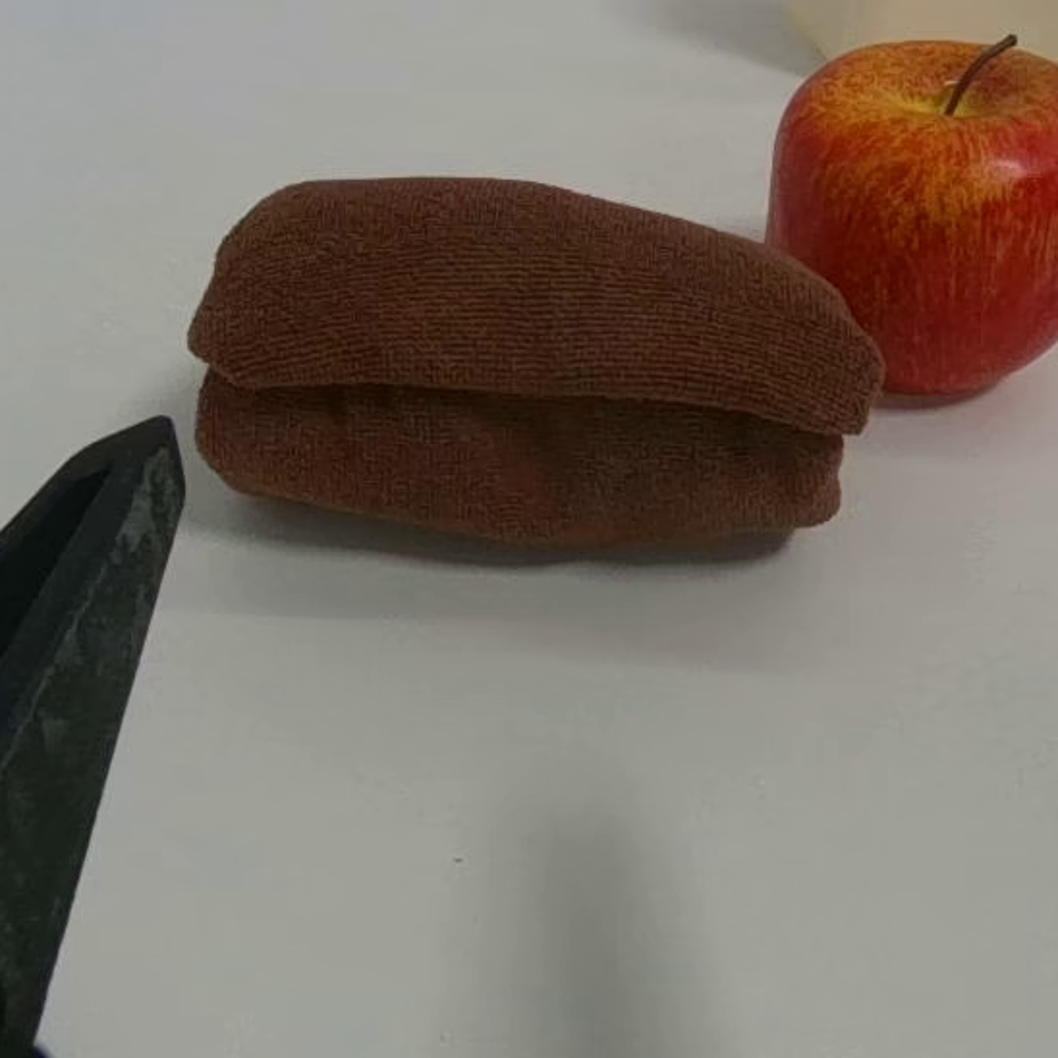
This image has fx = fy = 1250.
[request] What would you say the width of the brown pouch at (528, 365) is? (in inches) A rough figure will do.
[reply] 3 in
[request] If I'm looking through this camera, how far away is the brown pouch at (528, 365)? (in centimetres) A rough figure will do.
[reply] That's 22 cm.
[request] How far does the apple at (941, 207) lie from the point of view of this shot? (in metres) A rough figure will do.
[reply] About 0.26 m from the camera.
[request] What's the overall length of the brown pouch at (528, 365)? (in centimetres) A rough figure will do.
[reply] Maybe 12 cm.
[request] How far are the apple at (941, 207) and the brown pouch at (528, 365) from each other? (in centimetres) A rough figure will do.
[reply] I'd say 10 cm.
